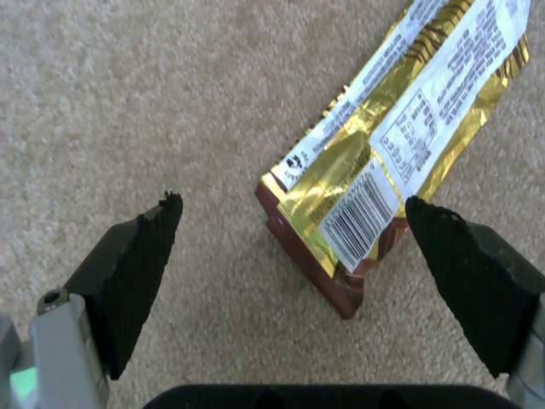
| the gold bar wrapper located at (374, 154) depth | 14.2 cm |
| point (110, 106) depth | 15.5 cm |
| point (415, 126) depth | 14.6 cm |
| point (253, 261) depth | 15.2 cm |
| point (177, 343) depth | 14.5 cm |
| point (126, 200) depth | 15.0 cm |
